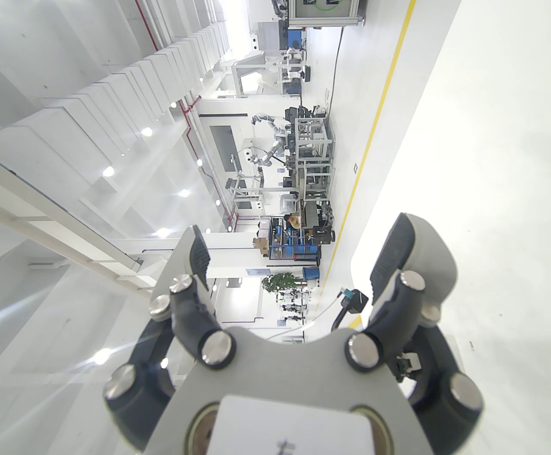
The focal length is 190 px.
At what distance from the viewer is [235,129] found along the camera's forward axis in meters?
6.592

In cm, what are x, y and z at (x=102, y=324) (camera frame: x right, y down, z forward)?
(-434.8, 256.0, 439.6)

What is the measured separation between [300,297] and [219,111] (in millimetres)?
6929

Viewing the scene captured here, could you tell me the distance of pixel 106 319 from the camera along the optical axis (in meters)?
4.508

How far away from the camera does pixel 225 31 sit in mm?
5752

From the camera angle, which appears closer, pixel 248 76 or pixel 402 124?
pixel 402 124

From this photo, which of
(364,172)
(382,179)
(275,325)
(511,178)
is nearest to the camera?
(511,178)

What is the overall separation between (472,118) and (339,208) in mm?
3574

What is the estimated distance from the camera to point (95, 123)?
3068 mm

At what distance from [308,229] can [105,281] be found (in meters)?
5.079

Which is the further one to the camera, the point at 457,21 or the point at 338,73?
the point at 338,73

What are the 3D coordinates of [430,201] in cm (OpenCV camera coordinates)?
(26.0, -2.2, 35.8)

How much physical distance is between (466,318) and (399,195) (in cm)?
27.1

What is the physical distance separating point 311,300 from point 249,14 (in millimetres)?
8666

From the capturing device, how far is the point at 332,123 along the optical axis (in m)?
4.133

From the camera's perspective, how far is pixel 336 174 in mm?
3917

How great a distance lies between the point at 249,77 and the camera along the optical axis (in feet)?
20.222

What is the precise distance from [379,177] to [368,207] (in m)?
0.444

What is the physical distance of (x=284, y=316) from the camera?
6940 mm

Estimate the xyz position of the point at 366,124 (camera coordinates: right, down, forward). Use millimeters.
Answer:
(933, -1100, 2381)

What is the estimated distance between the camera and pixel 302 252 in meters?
5.671

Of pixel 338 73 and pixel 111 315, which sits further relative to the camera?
pixel 111 315

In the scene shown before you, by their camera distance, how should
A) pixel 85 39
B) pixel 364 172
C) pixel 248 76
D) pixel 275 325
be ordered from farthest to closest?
pixel 275 325, pixel 248 76, pixel 85 39, pixel 364 172
